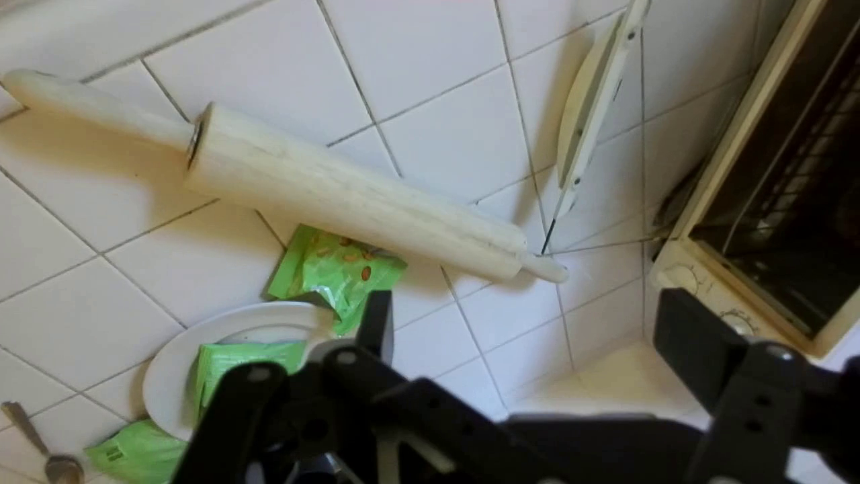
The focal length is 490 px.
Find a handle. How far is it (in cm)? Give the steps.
Pixel: (46, 93)
Opposite edges: (92, 123), (101, 91)
Span in pixels = √((101 - 92)² + (123 - 91)²) = 33 px
Actual span ≈ 1.9 cm
Depth = focal length · actual span / span in pixels = 490 · 1.9 / 33 = 28.2 cm
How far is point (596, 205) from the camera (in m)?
0.505
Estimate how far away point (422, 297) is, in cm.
50.8
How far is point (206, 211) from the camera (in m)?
0.372
